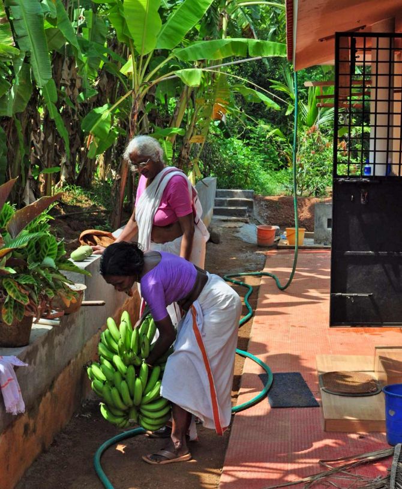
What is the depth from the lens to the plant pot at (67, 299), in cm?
480.5
